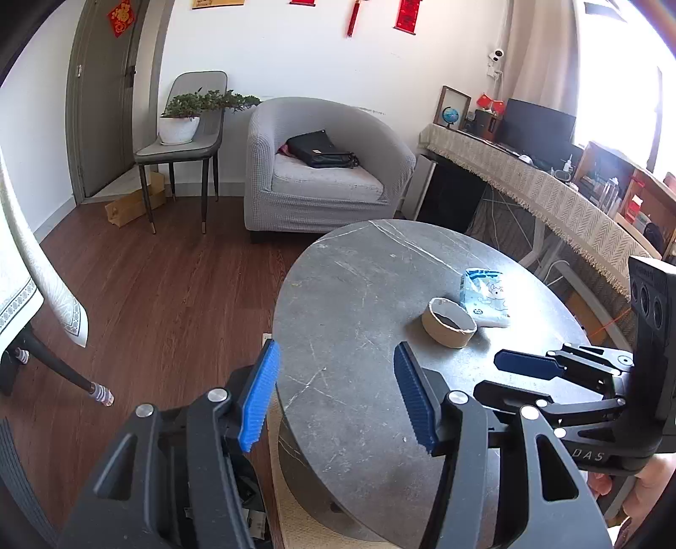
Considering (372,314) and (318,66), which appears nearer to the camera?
(372,314)

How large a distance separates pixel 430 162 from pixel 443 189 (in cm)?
19.1

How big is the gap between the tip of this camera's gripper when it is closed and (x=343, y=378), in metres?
0.066

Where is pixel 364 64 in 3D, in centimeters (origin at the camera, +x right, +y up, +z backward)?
(16.9, 126.4, -113.1)

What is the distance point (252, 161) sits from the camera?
0.855 meters

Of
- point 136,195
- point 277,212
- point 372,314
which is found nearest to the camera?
point 372,314

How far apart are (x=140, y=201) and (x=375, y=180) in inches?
51.98

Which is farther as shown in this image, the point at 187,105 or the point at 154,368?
the point at 187,105

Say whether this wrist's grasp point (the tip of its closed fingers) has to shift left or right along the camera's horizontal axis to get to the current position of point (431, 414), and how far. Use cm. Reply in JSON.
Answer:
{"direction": "right", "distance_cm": 3.1}

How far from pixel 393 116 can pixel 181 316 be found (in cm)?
158.4

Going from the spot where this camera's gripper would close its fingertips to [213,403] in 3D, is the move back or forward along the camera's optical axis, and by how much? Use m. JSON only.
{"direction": "back", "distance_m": 0.061}

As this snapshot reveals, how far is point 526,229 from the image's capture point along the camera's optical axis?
4.014ft

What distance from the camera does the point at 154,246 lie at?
1.030m

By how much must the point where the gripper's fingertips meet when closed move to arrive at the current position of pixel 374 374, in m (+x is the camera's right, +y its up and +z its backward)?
(0.031, -0.038, -0.060)

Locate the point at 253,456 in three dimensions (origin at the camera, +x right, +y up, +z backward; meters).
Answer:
(-0.203, -0.436, -0.511)

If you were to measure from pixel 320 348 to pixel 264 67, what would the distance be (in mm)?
1553

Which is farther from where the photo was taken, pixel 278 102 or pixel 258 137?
pixel 278 102

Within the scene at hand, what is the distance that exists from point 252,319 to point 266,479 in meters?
0.524

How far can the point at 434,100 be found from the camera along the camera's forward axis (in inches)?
51.97

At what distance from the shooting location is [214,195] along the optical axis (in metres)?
1.501

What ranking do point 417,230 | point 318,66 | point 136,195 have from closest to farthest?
point 417,230 → point 318,66 → point 136,195

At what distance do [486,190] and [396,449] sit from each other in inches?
72.97

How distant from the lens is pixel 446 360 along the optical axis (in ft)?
0.698

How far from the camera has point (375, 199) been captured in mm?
1084

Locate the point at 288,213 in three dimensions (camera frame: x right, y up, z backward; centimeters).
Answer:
(-19.3, 27.5, -103.4)

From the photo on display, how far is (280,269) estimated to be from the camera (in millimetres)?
1076

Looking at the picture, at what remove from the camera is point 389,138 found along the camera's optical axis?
1047 mm
